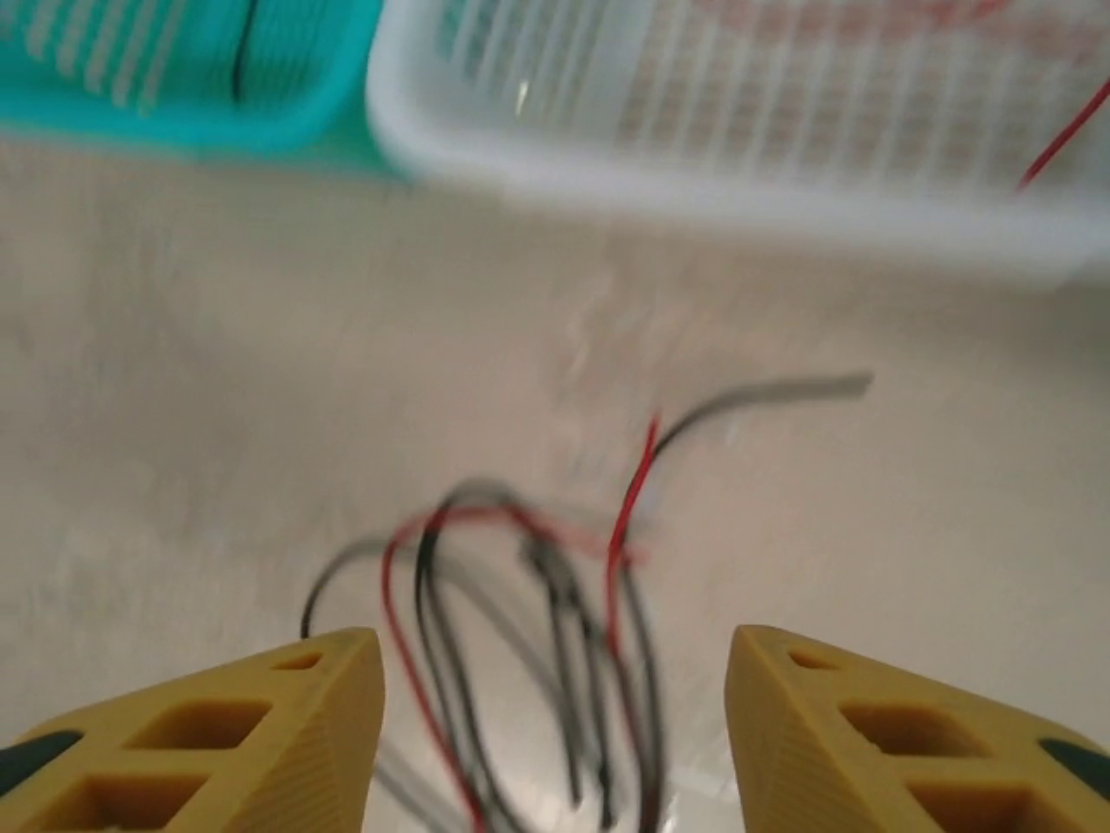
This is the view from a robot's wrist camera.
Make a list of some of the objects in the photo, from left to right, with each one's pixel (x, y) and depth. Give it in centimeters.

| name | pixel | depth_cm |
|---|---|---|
| teal plastic basket | [238, 77] | 38.9 |
| black wire | [243, 44] | 39.2 |
| black wire | [583, 733] | 26.7 |
| red wire | [616, 552] | 27.4 |
| white plastic basket | [918, 125] | 25.2 |

